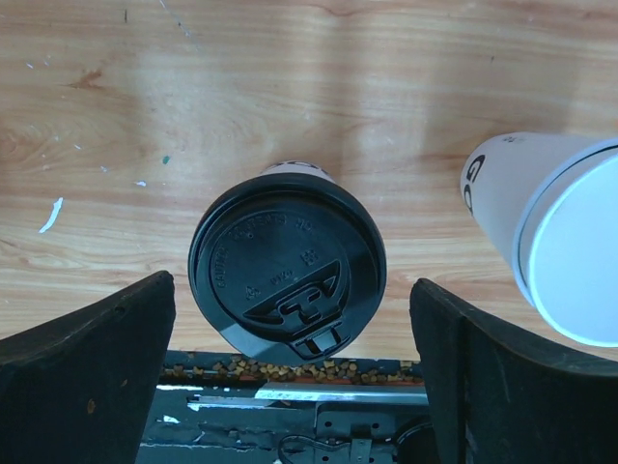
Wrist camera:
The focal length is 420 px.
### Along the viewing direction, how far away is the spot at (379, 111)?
Looking through the camera, the spot at (379, 111) is about 10.5 inches away.

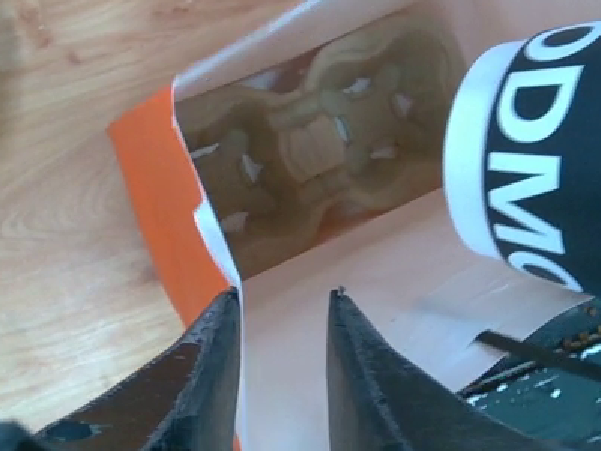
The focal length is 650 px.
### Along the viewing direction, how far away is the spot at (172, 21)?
Looking through the camera, the spot at (172, 21) is about 16.1 inches away.

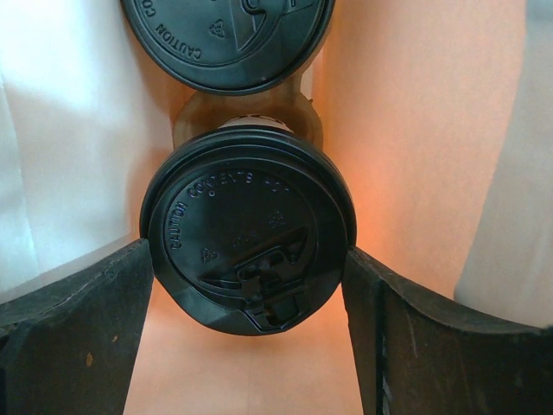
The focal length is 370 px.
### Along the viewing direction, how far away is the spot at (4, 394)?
Looking through the camera, the spot at (4, 394) is about 2.5 inches away.

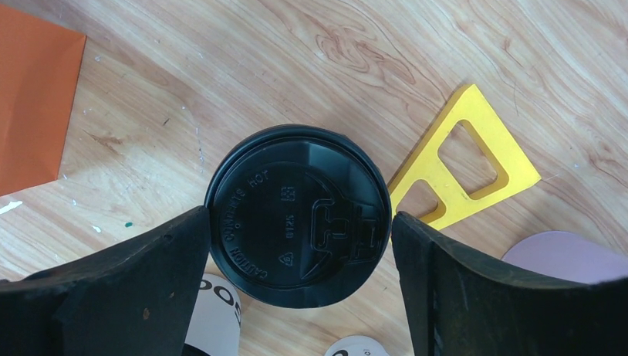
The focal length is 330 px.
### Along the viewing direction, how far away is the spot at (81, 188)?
Looking through the camera, the spot at (81, 188) is about 10.0 inches away.

